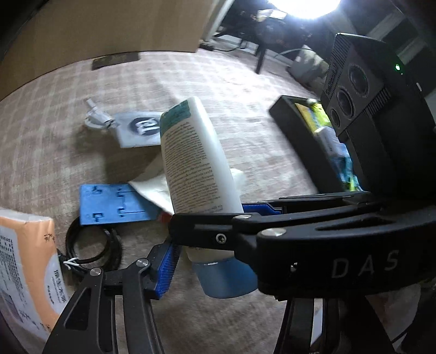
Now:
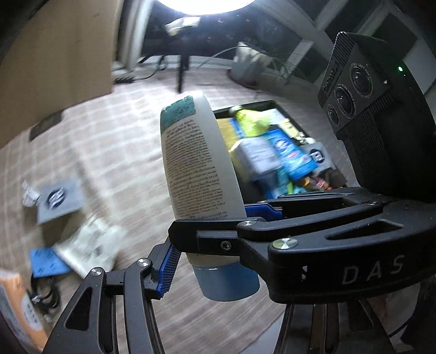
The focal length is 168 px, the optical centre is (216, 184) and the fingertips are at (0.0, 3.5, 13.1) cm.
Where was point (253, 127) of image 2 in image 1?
[327, 120]
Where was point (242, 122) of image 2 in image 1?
[317, 113]
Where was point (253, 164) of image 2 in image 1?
[334, 148]
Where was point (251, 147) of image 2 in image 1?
[331, 134]
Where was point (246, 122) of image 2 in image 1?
[321, 114]
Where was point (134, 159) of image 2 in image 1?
[233, 114]
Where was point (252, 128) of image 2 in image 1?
[328, 120]
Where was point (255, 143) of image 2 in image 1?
[332, 132]
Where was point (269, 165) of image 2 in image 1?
[341, 151]
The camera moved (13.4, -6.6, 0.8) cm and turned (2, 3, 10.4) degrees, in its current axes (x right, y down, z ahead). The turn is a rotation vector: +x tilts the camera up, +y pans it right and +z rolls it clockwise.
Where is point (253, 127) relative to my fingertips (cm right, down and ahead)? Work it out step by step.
Match in image 1: (327, 120)
Lens distortion: too large to triangulate
Depth by eye: about 32.3 cm
Right of the camera: about 7.4 cm
Down from the camera: about -11.6 cm
Offset = (right, down, depth) - fingertips = (7.4, -11.6, 32.3) - (0.0, 3.5, 13.1) = (7.4, -15.1, 19.2) cm
If I closed now, would that point be between the fingertips? no
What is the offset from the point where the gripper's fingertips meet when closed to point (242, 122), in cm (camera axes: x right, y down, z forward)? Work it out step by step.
Match in image 1: (317, 113)
Lens distortion: too large to triangulate
Depth by eye: about 32.6 cm
Right of the camera: about 5.3 cm
Down from the camera: about -12.8 cm
Offset = (right, down, depth) - fingertips = (5.3, -12.8, 32.6) - (0.0, 3.5, 13.1) = (5.3, -16.3, 19.5) cm
If I closed now, would that point be between the fingertips? no
